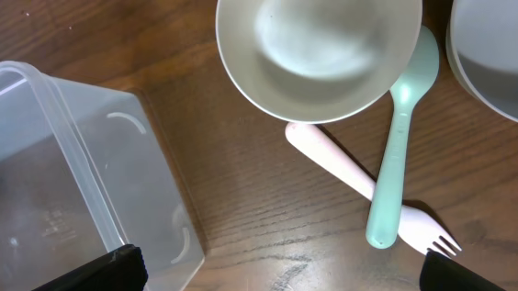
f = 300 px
Q1. Looking down the gripper's axis, how far ahead of the tips is the spoon at (412, 85) in cm? No need to be exact.
A1. Approx. 14 centimeters.

Q2. For the next grasp on the fork at (422, 233), shift left or shift right?
A2. Right.

Q3. If you want to line up with the container at (47, 178), is it a left or a right move?
A3. Left.

Q4. On the wrist camera, does the arm need to shift up or down to be pointed dead at the spoon at (412, 85)?
A4. Up.

Q5. How far do the fingertips need to slide left or right to match up with the spoon at (412, 85) in cm? No need to be exact.
A5. Right by 9 centimeters.

